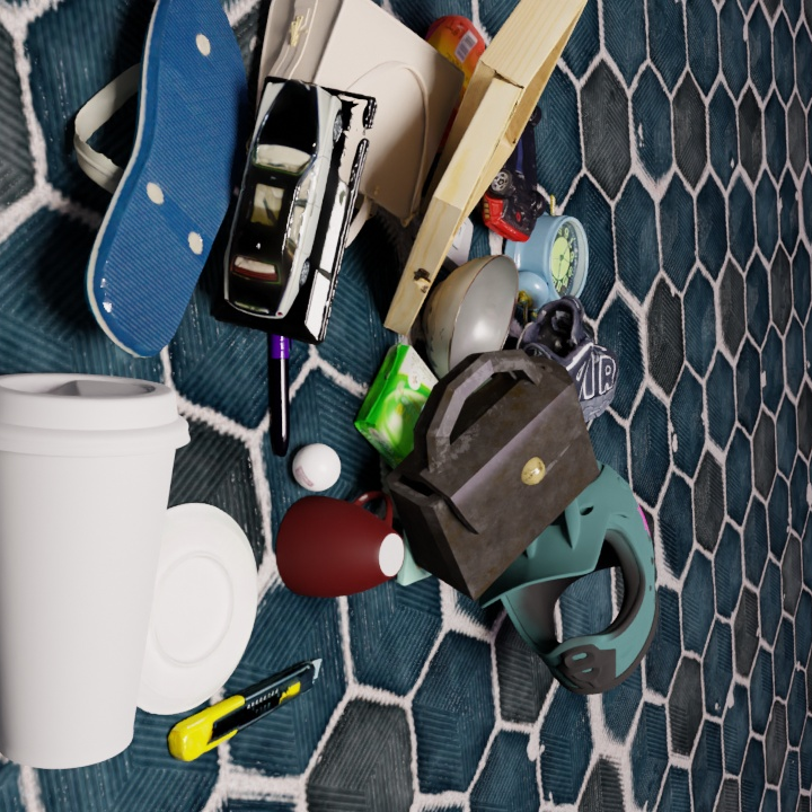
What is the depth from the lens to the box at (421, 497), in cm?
100.0
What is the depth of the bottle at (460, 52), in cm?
101.7
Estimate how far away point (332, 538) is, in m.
0.84
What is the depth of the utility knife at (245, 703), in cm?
83.3
